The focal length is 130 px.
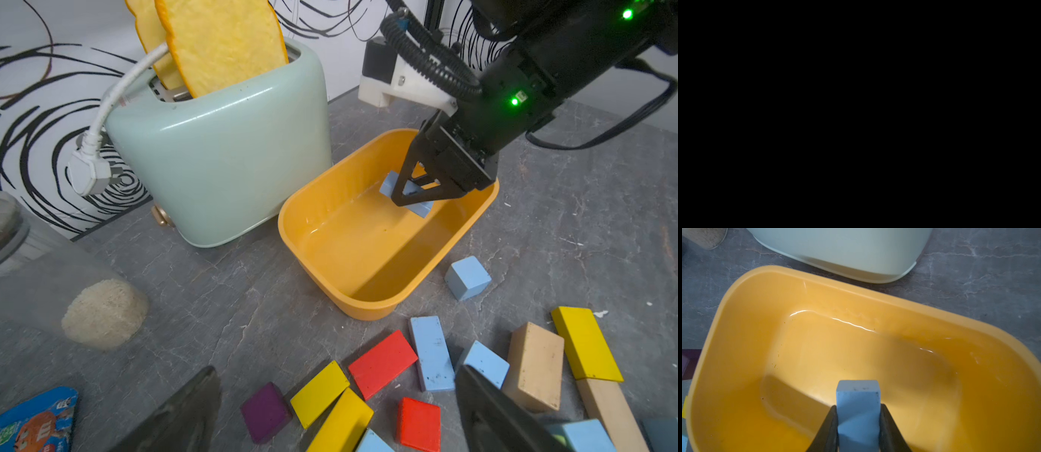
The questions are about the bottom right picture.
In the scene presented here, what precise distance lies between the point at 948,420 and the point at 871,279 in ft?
0.511

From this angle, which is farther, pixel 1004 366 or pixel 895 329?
pixel 895 329

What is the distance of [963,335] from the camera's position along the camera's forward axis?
3.33 inches

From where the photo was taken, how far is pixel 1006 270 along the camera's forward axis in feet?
0.438

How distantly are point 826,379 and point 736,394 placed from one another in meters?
0.095

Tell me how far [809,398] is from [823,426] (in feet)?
0.308

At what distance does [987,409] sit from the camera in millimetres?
97

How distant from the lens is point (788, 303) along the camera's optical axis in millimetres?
150

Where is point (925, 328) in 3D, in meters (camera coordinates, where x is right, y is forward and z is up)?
(0.053, 0.098, 0.008)

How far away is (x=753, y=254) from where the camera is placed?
0.192 meters

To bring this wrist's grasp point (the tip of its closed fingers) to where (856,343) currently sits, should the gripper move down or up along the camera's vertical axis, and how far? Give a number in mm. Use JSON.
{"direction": "up", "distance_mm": 46}

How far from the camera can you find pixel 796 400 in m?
0.157

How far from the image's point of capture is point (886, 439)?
0.224 ft

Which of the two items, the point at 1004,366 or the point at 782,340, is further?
the point at 782,340

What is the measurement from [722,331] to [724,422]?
0.273ft

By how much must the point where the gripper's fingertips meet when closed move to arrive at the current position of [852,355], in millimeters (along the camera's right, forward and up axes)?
(-6, 52, 33)

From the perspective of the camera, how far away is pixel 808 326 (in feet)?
0.525

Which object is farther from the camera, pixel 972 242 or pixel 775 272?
pixel 972 242

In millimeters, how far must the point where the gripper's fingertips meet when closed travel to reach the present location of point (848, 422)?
16

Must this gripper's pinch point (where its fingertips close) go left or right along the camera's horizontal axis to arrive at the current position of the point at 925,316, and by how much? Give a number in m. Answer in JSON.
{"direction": "right", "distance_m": 0.044}

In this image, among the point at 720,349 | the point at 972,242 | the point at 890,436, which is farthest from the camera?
the point at 972,242

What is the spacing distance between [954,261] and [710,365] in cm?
26.7

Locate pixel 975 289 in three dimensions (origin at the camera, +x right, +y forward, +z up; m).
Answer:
(0.129, 0.137, 0.051)

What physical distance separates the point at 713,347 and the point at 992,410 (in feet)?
0.770

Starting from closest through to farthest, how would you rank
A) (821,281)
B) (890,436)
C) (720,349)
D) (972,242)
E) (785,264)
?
(890,436) → (821,281) → (720,349) → (972,242) → (785,264)

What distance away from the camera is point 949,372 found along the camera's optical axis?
130 mm

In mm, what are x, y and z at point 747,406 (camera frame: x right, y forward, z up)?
(-126, 143, -72)
